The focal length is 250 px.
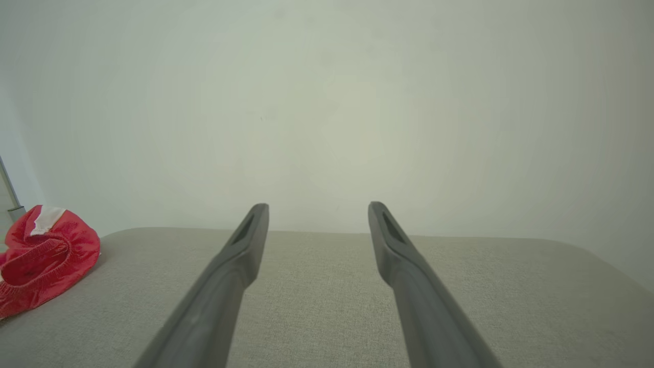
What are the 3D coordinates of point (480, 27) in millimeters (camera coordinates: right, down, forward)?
(314, -359, 500)

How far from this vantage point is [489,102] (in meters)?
0.54

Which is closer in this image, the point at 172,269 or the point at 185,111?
the point at 172,269

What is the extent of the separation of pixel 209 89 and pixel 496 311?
2.538 ft

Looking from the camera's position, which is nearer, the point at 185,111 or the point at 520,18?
the point at 520,18

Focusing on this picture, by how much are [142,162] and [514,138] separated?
3.378 feet

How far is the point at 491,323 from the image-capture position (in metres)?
0.28

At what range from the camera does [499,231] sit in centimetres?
61.0

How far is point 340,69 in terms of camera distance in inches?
22.95

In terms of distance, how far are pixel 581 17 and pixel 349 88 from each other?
1.557 ft

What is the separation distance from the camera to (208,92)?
67.1 cm

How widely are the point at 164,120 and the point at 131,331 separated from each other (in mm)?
628

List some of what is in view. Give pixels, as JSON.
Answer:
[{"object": "garment", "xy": [43, 260]}]

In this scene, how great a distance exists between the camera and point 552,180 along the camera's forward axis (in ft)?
1.81

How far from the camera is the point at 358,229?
688 millimetres

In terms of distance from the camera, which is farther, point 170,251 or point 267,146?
point 267,146

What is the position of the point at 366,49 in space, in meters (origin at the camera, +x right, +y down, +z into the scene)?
(0.088, -0.344, 0.559)

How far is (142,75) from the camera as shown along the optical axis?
2.288ft
